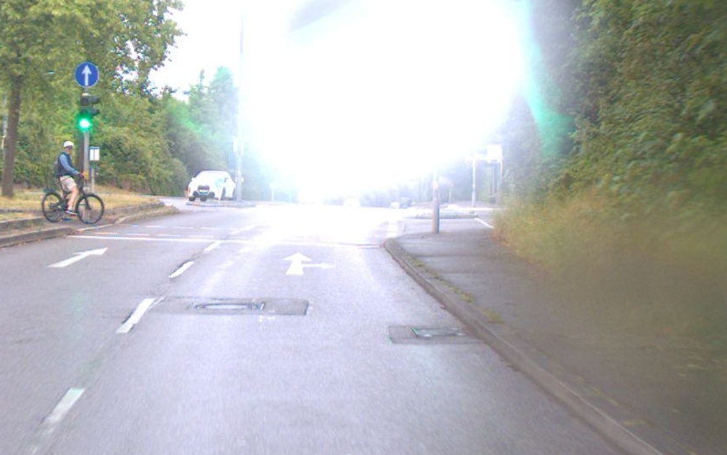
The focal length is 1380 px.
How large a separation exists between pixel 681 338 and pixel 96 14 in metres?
26.6

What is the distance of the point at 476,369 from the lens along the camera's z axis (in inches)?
406

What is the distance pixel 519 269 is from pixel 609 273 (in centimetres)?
359

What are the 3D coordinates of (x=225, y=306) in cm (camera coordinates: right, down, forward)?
(-152, 83, 1514)

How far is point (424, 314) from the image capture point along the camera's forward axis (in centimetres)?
1434

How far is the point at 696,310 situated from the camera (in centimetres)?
1129

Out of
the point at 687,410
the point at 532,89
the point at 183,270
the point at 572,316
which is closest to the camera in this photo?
the point at 687,410

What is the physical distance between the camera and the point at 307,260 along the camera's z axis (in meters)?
22.2

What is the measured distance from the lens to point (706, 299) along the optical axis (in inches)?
447

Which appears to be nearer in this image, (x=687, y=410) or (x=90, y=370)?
(x=687, y=410)

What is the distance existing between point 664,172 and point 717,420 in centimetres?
765

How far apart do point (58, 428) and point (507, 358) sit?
4.39 m

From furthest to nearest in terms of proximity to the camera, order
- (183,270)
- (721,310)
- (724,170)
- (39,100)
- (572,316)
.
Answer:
(39,100) → (183,270) → (724,170) → (572,316) → (721,310)

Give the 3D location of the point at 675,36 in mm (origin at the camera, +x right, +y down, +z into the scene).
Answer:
(3805, -2236, 17225)

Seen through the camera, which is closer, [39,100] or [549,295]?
[549,295]

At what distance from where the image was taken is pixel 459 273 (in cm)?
1779

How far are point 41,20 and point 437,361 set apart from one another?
91.3 feet

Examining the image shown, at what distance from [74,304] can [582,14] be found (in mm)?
13006

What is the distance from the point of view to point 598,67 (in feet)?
68.7

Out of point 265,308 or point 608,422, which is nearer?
point 608,422

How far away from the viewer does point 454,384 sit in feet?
31.5

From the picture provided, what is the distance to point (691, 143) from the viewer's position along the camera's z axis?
48.9 ft

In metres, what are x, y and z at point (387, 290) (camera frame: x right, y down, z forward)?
(0.28, 0.72, 16.84)
